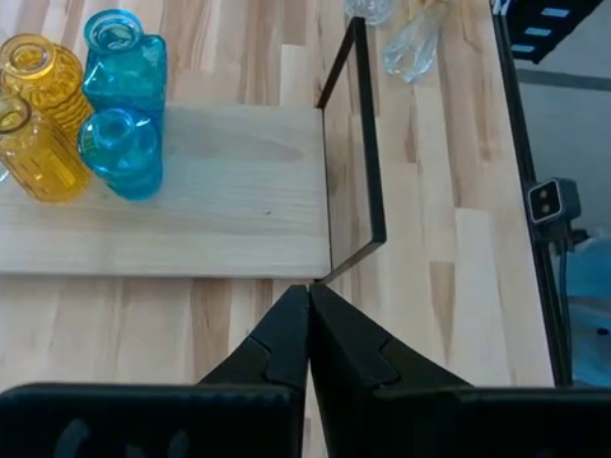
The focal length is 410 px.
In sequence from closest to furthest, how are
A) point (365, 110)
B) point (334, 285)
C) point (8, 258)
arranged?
point (365, 110), point (8, 258), point (334, 285)

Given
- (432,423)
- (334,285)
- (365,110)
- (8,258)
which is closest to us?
(432,423)

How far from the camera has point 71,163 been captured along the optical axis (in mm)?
363

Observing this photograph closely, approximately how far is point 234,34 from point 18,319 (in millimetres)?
434

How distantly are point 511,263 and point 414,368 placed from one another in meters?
0.504

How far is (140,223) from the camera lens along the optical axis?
40.2cm

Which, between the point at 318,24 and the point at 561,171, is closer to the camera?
the point at 318,24

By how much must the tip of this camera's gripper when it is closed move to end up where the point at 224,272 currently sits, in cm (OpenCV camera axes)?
(-8.2, 2.3, 29.2)

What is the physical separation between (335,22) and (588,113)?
1721 mm

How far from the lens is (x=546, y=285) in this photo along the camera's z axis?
1.670 feet

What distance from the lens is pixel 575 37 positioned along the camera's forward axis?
199.3cm

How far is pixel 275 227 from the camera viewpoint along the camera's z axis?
426 mm

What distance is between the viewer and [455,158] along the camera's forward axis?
548mm

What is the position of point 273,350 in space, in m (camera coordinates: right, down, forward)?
(-0.006, 0.020, 0.068)

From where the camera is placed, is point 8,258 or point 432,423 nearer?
point 432,423

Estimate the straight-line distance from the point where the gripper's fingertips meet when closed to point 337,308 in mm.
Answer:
23

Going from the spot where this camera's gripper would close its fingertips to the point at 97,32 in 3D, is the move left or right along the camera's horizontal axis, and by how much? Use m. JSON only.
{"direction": "left", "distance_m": 0.170}

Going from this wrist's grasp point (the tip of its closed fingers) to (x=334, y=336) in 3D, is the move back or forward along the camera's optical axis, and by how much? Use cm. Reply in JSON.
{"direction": "back", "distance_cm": 3.4}

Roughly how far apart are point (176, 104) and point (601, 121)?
6.541ft

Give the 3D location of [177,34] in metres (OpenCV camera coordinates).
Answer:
(-0.170, -0.258, 0.535)

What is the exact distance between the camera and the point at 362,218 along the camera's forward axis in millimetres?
324

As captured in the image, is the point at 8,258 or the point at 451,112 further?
the point at 451,112

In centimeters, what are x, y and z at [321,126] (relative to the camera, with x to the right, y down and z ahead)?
(1.7, -11.7, 47.5)

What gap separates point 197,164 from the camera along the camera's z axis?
43.2 centimetres

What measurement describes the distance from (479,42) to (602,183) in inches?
56.91

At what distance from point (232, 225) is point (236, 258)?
3.5 centimetres

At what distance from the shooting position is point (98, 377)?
390 mm
